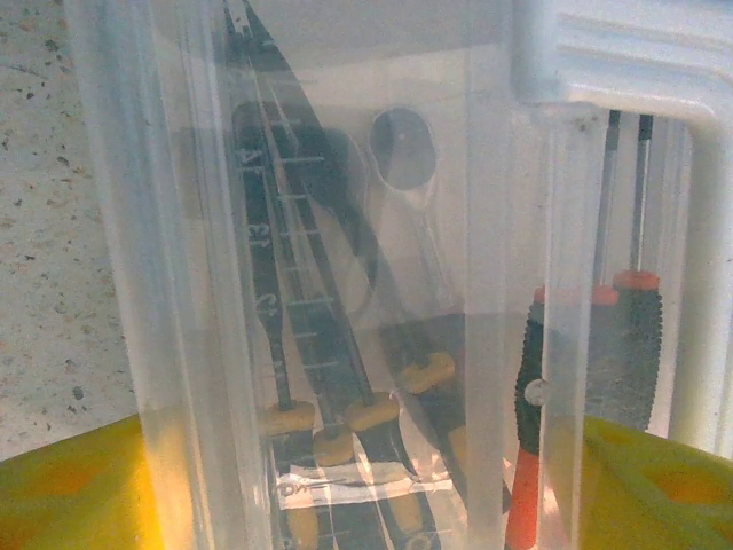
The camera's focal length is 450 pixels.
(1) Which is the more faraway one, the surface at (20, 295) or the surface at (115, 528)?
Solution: The surface at (20, 295) is further.
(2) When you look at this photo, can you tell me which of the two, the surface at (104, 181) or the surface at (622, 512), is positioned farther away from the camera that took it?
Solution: The surface at (104, 181), by depth.
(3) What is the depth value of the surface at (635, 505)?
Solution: I'd estimate 6.6 cm.
